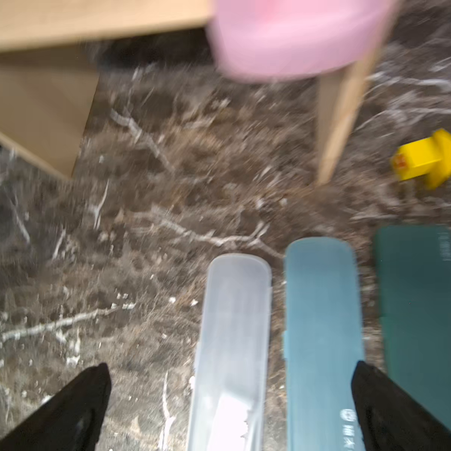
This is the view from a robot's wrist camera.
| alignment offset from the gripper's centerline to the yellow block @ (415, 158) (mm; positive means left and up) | [-206, 30] |
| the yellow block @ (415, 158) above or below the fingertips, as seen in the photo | above |
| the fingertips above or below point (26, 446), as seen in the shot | above |
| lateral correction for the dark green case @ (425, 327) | right |
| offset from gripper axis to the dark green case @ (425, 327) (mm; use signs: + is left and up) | [-187, -96] |
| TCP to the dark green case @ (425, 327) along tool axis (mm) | 116 |
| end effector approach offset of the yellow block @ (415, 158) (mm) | 223 |
